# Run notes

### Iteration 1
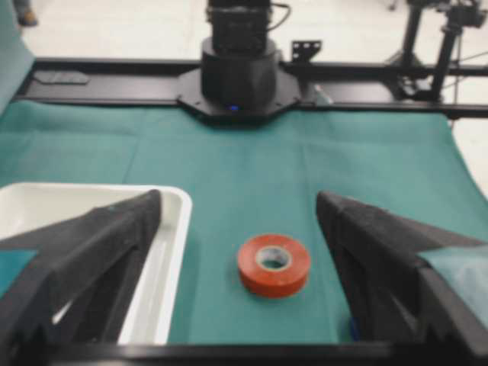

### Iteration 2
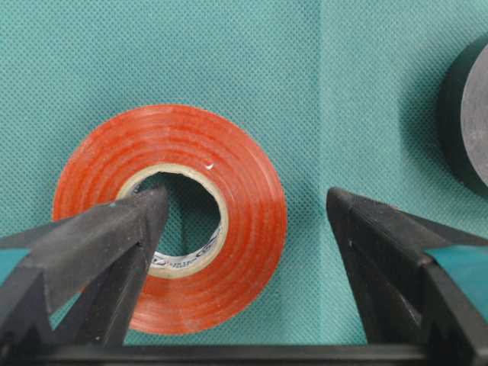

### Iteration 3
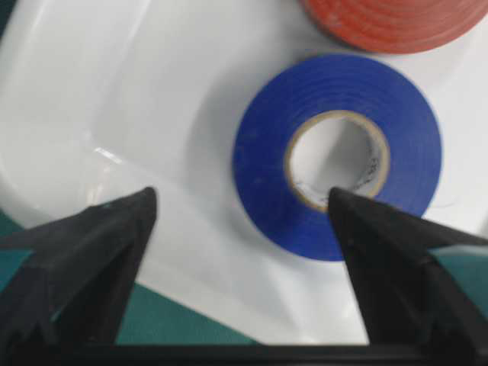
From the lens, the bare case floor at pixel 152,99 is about 0.189 m away.
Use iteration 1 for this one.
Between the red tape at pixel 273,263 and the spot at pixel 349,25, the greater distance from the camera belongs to the spot at pixel 349,25.
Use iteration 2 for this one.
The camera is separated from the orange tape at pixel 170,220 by 0.169 m.
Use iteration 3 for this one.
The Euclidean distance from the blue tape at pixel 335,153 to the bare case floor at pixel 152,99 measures 0.075 m.
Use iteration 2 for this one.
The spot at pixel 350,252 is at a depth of 0.143 m.
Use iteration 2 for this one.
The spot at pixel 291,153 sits 0.169 m from the camera.
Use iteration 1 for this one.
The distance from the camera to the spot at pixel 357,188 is 0.635 m.
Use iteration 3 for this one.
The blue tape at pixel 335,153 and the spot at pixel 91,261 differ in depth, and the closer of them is the spot at pixel 91,261.
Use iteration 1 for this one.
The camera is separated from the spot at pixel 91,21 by 3.320 m.
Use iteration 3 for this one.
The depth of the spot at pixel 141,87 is 0.188 m.
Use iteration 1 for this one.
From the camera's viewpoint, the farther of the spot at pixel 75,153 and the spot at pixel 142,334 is the spot at pixel 75,153.
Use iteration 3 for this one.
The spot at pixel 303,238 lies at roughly 0.176 m from the camera.
